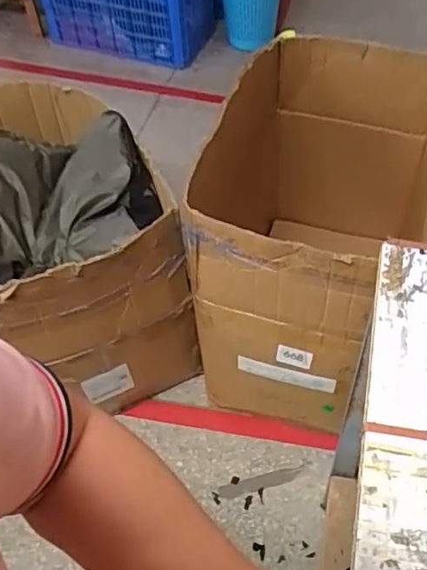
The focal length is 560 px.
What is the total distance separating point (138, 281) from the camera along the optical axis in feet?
3.55

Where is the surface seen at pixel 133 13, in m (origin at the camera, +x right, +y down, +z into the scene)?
(-0.256, -0.936, 2.232)

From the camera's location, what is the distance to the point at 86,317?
107.1 centimetres

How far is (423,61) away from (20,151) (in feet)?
2.88

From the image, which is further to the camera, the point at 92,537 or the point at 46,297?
the point at 46,297

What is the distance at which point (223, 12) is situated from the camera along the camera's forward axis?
259.6 centimetres

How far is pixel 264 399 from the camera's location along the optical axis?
121.2cm

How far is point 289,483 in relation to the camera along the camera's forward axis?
1.20 meters

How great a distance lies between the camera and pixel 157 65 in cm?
236.0

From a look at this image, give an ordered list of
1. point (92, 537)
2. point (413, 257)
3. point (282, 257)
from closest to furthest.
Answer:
point (92, 537) → point (413, 257) → point (282, 257)

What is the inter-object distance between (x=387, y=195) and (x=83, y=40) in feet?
4.84

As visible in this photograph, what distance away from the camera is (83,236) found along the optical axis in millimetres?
1110

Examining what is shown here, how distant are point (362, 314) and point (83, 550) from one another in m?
0.70

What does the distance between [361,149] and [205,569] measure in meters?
1.35

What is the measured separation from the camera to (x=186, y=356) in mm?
1335

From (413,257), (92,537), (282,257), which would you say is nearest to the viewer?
(92,537)

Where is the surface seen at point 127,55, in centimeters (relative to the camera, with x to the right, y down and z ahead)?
(-30.1, -85.1, 238.8)

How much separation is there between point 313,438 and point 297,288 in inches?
17.61

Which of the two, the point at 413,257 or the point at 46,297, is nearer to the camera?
the point at 413,257

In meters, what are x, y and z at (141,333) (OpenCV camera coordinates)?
(-0.141, 0.107, 1.180)

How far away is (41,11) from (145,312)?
168.5cm

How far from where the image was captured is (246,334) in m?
1.09
